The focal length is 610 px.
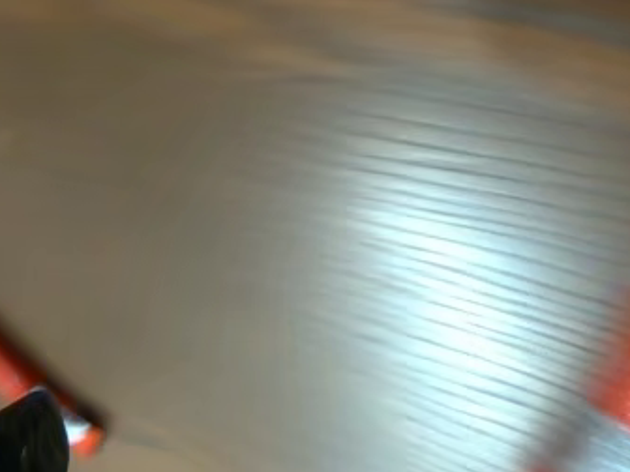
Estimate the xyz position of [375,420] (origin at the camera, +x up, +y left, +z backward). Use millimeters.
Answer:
(-63, -21, -211)

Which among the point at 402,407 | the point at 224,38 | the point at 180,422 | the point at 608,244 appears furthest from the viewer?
the point at 180,422

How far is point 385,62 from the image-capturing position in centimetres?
15.9

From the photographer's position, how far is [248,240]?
0.21m

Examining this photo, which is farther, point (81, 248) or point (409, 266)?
point (81, 248)

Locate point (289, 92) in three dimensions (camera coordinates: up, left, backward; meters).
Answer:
(0.042, 0.007, -0.176)

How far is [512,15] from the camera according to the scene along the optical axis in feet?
0.46

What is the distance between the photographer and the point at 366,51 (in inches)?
6.31

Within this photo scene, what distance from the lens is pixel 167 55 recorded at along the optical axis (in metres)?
0.19

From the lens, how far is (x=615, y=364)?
16.2cm

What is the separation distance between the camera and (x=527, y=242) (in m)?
0.16

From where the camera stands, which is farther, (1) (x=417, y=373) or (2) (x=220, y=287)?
(2) (x=220, y=287)

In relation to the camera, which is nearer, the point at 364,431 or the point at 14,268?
the point at 364,431

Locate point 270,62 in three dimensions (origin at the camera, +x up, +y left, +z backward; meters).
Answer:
(0.050, 0.013, -0.175)

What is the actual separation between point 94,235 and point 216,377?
7.4 centimetres

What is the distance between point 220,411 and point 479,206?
0.468 feet

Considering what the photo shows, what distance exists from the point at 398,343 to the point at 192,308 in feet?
0.27

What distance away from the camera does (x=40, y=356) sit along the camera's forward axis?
29.8 centimetres

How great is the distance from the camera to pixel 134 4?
190 millimetres

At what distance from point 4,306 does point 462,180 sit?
0.770ft

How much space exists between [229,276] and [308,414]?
0.06m

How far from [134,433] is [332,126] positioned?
0.613ft

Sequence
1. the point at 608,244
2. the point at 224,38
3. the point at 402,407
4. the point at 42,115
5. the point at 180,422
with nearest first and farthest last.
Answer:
the point at 608,244
the point at 224,38
the point at 402,407
the point at 42,115
the point at 180,422
